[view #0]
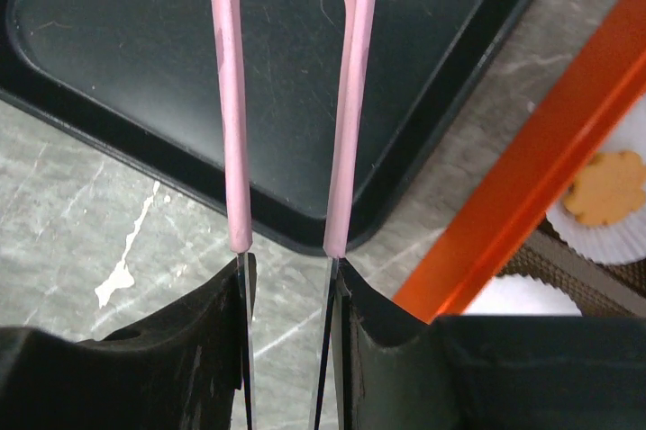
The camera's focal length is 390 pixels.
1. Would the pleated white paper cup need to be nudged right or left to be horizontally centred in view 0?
left
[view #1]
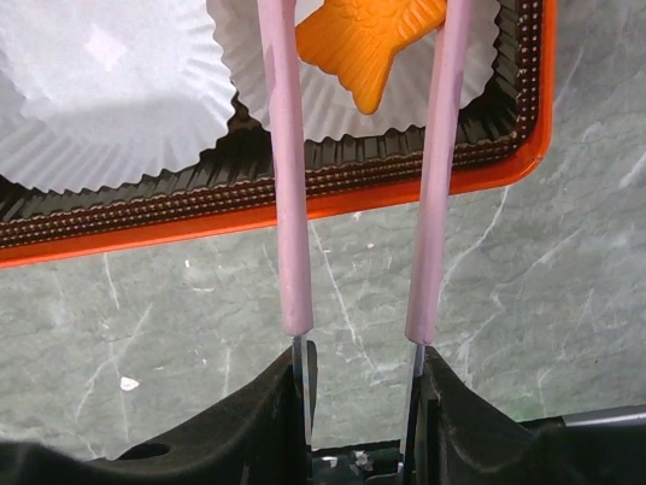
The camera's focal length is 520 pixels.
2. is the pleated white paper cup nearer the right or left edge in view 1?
left
